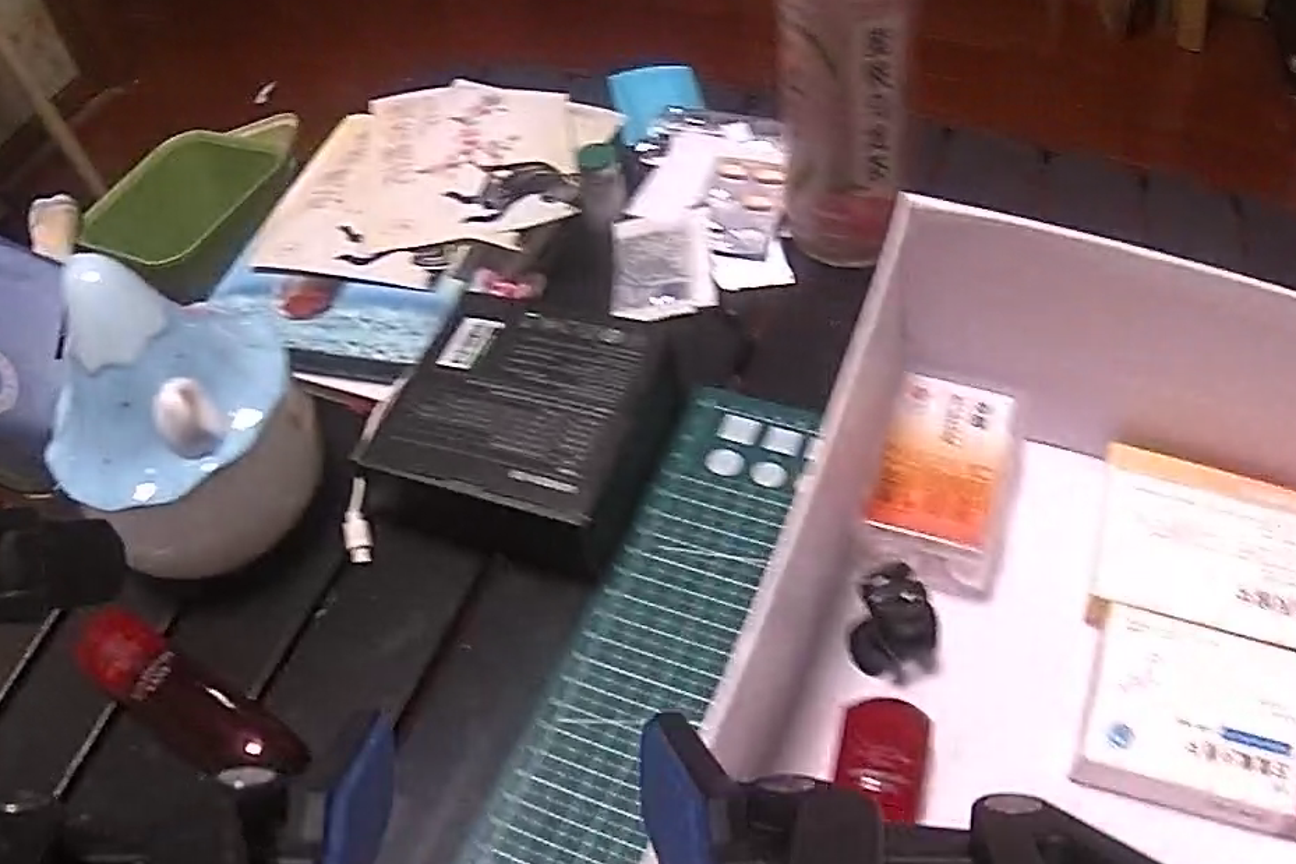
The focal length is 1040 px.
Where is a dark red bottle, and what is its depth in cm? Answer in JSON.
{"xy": [211, 730], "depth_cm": 36.2}
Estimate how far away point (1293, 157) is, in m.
1.157
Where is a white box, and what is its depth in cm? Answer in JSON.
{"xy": [1118, 345], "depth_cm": 33.0}
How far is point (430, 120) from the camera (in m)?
0.532
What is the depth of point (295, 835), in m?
0.093
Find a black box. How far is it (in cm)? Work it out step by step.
Location: (528, 427)
Endpoints: (478, 547), (556, 313)
Size in pixels = sqrt((556 - 478)^2 + (547 - 313)^2) = 247 px
True size: about 10.3 cm
Depth = focal length * true size / size in pixels = 1040 * 10.3 / 247 = 43.4 cm
